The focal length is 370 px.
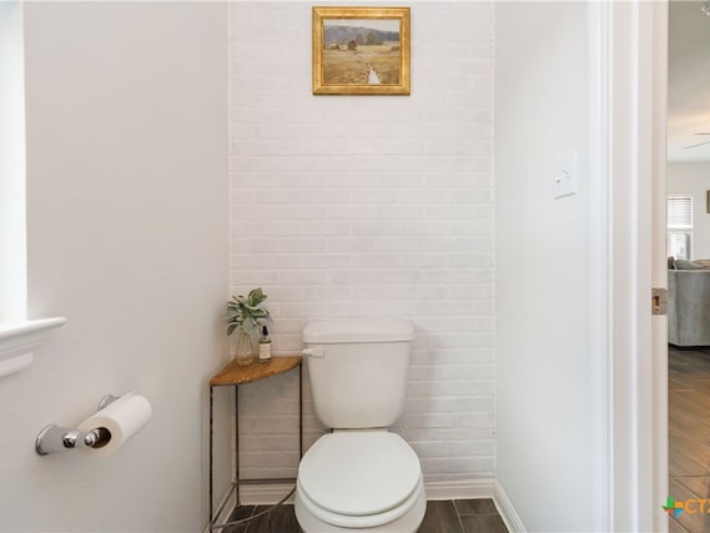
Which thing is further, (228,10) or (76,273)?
(228,10)

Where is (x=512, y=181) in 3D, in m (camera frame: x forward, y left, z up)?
(1.38, -0.59, 0.32)

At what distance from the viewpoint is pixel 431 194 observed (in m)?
1.57

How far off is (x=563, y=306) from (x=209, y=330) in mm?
1162

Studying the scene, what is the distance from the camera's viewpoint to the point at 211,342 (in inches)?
54.5

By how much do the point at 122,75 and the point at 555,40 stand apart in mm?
1148

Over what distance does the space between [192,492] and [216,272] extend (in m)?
0.74

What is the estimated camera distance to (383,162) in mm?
1571

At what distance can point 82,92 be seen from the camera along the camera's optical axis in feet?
2.55

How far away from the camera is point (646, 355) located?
0.83 m

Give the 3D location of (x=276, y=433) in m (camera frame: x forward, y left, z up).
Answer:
(1.61, 0.33, -0.71)

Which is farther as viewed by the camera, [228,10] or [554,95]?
[228,10]

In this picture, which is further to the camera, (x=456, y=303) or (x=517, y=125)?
(x=456, y=303)

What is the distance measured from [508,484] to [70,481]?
1411 mm

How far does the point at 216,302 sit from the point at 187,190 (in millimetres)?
440

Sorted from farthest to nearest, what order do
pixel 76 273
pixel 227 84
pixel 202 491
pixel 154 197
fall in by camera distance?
pixel 227 84 > pixel 202 491 > pixel 154 197 > pixel 76 273

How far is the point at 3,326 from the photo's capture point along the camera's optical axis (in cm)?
61

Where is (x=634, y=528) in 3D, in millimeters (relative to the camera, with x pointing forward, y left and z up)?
(831, -640, -599)

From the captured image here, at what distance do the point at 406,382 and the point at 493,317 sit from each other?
1.57 feet

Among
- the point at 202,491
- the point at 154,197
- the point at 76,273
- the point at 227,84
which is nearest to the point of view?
the point at 76,273

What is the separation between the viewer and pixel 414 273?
1579 millimetres

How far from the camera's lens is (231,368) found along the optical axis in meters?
1.44

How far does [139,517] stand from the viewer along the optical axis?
3.15 ft
